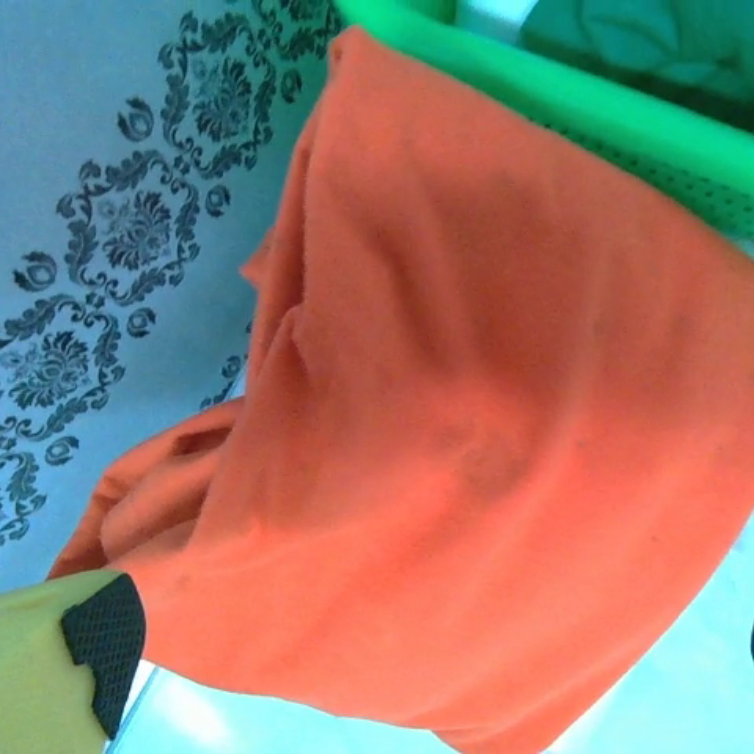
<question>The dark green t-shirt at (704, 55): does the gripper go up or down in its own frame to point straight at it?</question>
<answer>up</answer>
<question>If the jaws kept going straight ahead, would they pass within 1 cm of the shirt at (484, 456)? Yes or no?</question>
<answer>no</answer>
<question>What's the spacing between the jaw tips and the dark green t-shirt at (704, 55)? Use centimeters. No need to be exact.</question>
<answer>20 cm</answer>
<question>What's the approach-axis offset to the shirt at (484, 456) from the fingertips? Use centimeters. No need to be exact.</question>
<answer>7 cm</answer>
